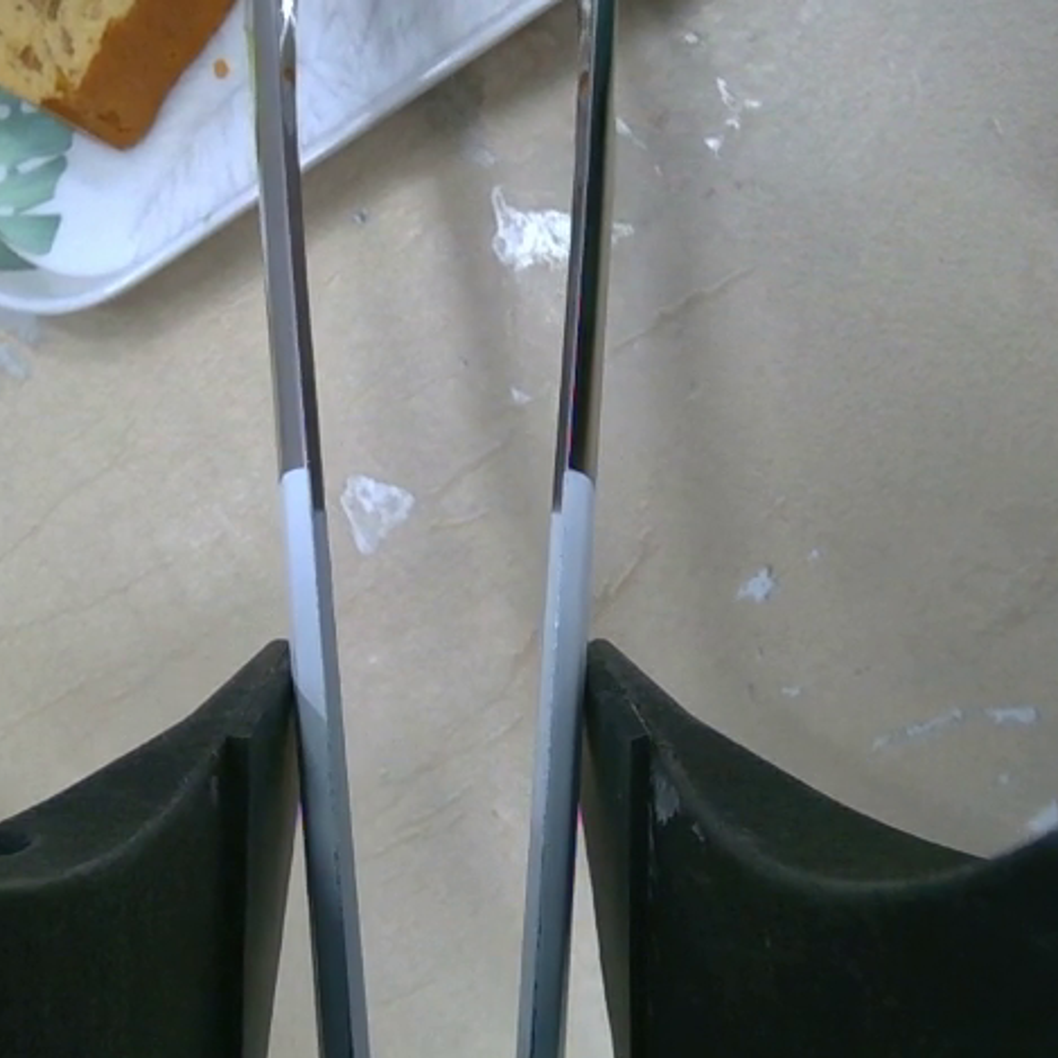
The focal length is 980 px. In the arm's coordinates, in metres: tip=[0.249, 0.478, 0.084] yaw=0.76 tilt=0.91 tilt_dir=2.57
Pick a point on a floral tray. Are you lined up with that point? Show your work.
Floral tray: pixel (156, 206)
Going straight down, the gripper lands at: (534, 622)
Offset right in the image ≈ -0.088 m
Offset up in the image ≈ 0.096 m
Image right, in the arm's axes = (cos(yaw), sin(yaw)) = (cos(0.76), sin(0.76)) = (0.725, 0.689)
Image up, in the arm's axes = (-sin(yaw), cos(yaw)) = (-0.689, 0.725)
Move = offset right · image right + offset up · image up = -0.088 · (0.725, 0.689) + 0.096 · (-0.689, 0.725) = (-0.130, 0.009) m
Goal = tip + move = (0.249, 0.478) + (-0.130, 0.009) = (0.119, 0.487) m
Length of the move = √((-0.130)² + 0.009²) = 0.130 m
Lined up (within 0.02 m)? 0.130 ≥ 0.02, so no
